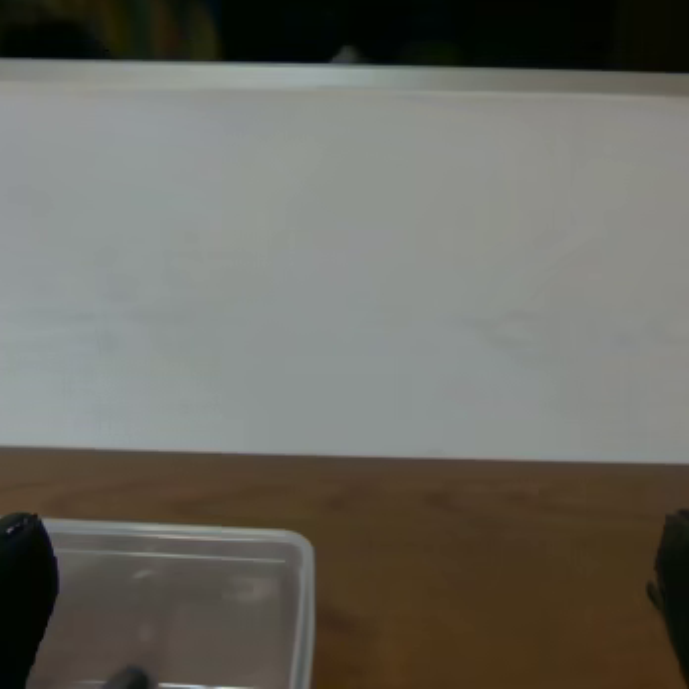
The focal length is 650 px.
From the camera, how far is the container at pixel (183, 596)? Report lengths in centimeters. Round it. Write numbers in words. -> Thirty-five centimetres.
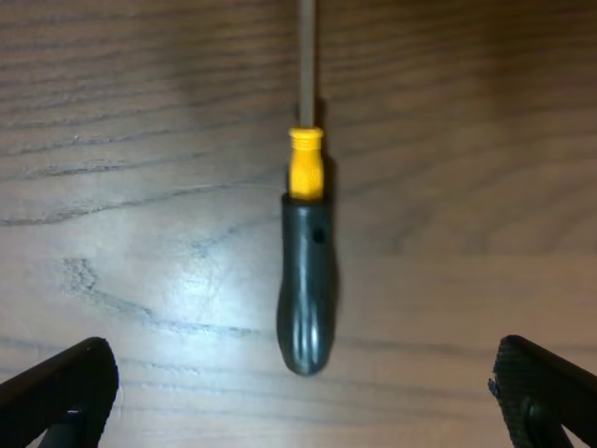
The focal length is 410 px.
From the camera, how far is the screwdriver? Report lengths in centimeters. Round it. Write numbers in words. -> Fifteen centimetres.
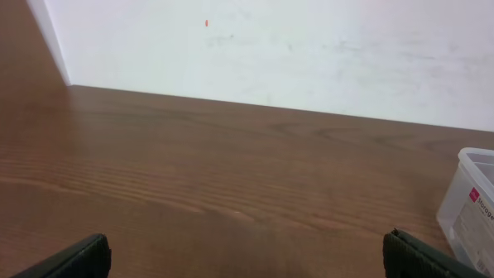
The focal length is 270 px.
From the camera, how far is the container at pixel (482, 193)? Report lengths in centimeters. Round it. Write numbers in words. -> Twenty-five centimetres.
